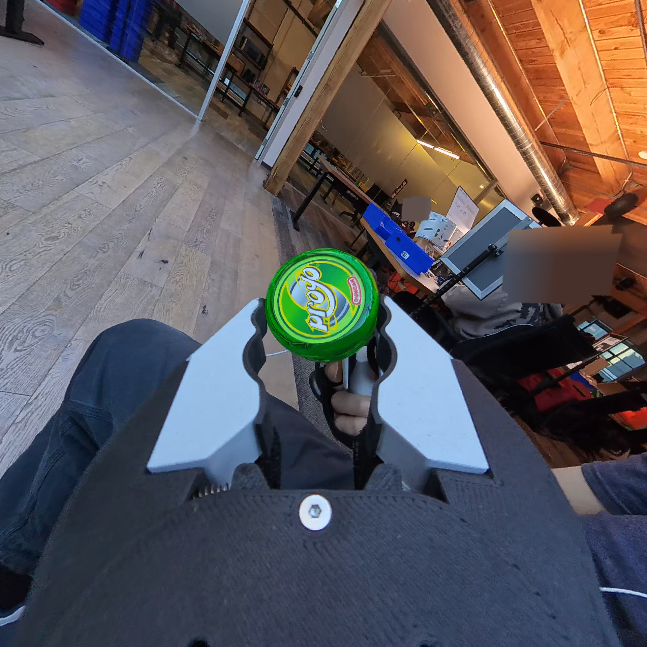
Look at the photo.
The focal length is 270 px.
The point at <299, 54> sits 494 centimeters from the camera.
From the lens, the point at <484, 149> is about 491 centimeters away.
From the look of it, the point at <180, 351> is 35 centimeters from the camera.
The camera sees the point at <110, 12> at a depth of 345 centimeters.
Between the point at <443, 467> and the point at <489, 302>, the more distant from the lens is the point at <489, 302>.
From the lens, the point at <59, 439> is about 28 centimeters away.
